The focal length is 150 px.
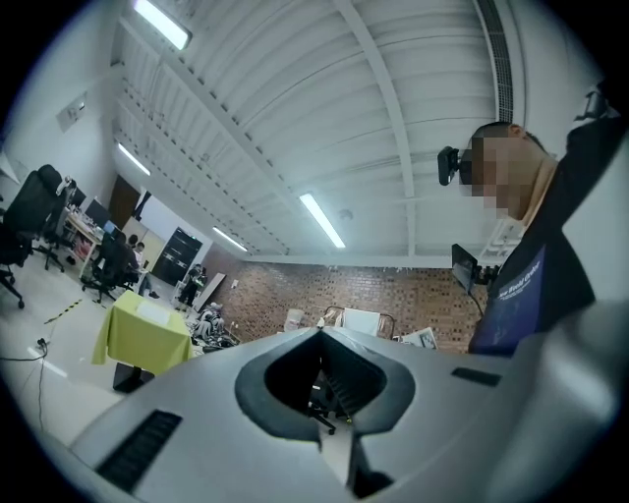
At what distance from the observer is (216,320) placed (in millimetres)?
3502

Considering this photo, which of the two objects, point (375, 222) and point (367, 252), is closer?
point (375, 222)

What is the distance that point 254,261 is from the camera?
497.6cm

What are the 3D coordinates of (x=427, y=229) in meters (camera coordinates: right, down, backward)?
(1.759, -0.375, -2.081)

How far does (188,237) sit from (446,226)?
11.514m

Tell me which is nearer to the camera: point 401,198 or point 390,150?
point 390,150

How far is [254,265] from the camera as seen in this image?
4.851 m

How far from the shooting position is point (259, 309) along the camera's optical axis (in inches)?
142.72

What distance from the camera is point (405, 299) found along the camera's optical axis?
2184 mm

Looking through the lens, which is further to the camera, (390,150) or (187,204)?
(187,204)

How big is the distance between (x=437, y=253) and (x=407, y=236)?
830 mm

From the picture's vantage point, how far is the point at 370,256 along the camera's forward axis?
9.601ft

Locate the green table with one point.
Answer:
(142, 340)

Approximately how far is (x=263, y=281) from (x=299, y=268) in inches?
49.30

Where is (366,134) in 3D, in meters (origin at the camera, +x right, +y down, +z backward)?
(0.508, -1.256, -1.291)

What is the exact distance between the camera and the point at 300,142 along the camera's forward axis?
157.7cm

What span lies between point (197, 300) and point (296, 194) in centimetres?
580.1

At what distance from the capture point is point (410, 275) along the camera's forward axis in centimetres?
233.8
